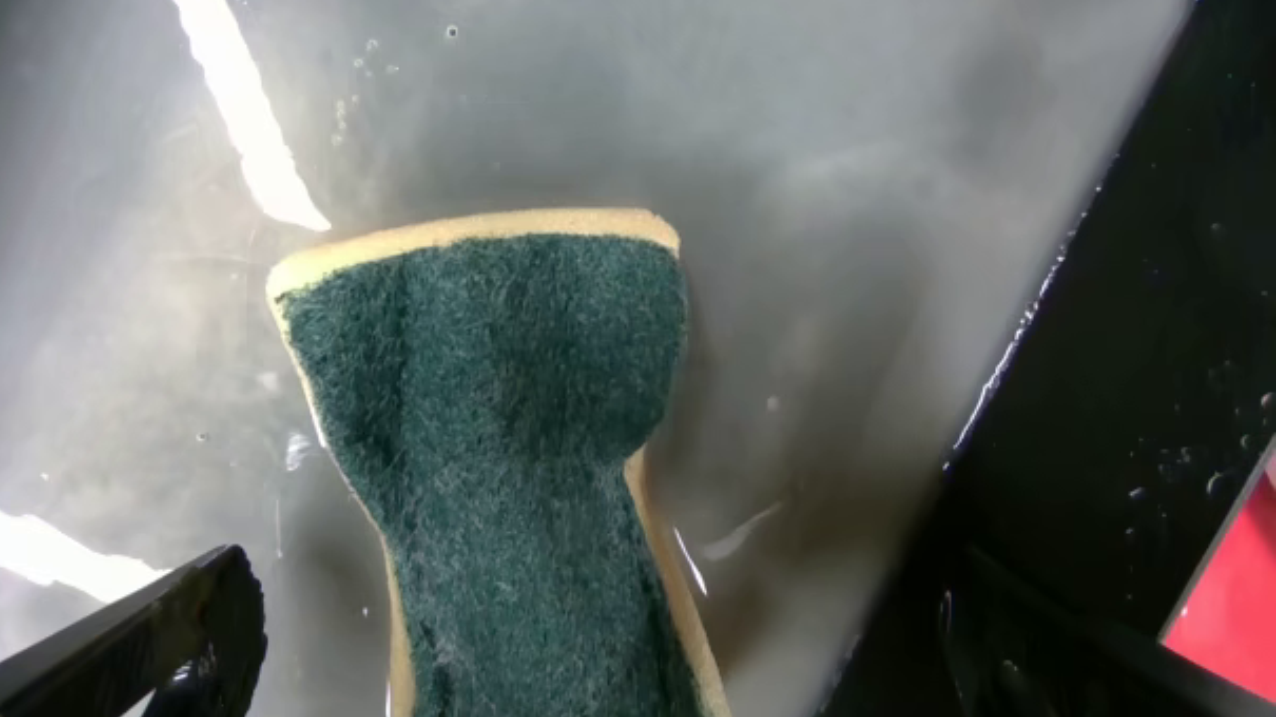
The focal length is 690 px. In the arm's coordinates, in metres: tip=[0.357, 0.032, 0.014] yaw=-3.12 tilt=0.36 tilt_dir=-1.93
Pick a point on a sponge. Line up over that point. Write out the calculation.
Sponge: at (481, 327)
Going straight down, the gripper lands at: (595, 582)
Gap right in the picture ~ -0.015 m
Gap up in the picture ~ 0.035 m
Picture right, in the arm's axes = (cos(yaw), sin(yaw)) = (cos(-3.12), sin(-3.12)) = (-1.000, -0.022)
Picture up, in the arm's axes = (-sin(yaw), cos(yaw)) = (0.022, -1.000)
Move = gap right * picture right + gap up * picture up = -0.015 * (-1.000, -0.022) + 0.035 * (0.022, -1.000) = (0.016, -0.035) m
Goal = tip + move = (0.357, 0.032) + (0.016, -0.035) = (0.373, -0.003) m
Length of the move = sqrt(0.016**2 + (-0.035)**2) = 0.038 m
Lined up already (within 0.02 m)? 0.038 >= 0.02, so no
